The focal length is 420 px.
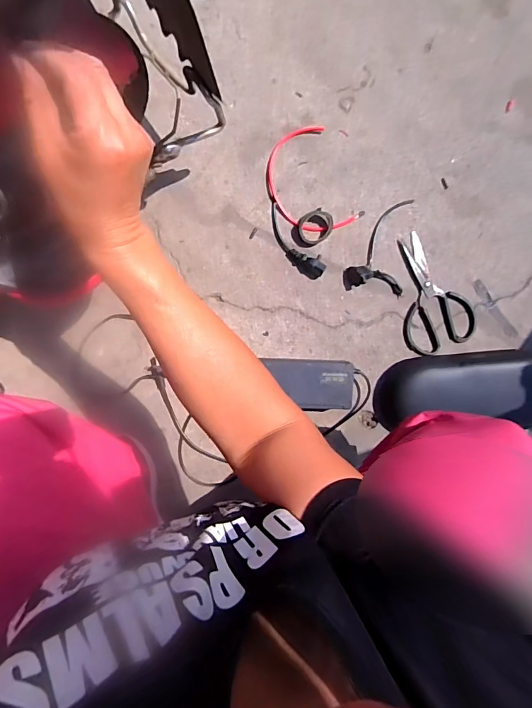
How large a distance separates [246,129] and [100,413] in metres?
0.557

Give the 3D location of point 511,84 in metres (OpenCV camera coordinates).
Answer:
(0.432, -0.474, 0.735)

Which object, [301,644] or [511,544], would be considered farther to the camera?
[511,544]

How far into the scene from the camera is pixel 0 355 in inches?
28.29

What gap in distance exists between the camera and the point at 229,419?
0.367 metres

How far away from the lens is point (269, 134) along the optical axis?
72.3 cm

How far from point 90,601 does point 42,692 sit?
51mm

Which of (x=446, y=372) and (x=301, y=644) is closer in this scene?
(x=301, y=644)

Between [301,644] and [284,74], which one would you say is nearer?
[301,644]

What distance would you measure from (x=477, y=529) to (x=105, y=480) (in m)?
0.788

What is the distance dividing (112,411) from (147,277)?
1.565ft

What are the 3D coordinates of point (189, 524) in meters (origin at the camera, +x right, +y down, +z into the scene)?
(-0.059, 0.132, 0.323)

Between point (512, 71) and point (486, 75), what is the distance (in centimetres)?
4.9

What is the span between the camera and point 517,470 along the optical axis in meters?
0.822

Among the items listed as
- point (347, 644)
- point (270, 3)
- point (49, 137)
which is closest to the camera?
point (347, 644)

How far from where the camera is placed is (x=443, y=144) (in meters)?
0.738

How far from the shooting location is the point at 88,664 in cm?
21.0

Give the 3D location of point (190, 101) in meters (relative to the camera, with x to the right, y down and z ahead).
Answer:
(-0.124, -0.417, 0.690)

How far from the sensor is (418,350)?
2.496 feet

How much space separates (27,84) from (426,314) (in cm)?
67.2

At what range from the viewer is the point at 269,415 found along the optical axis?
371 mm

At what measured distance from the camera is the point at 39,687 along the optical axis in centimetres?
20.1

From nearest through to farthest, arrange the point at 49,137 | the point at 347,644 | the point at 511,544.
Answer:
the point at 347,644, the point at 49,137, the point at 511,544
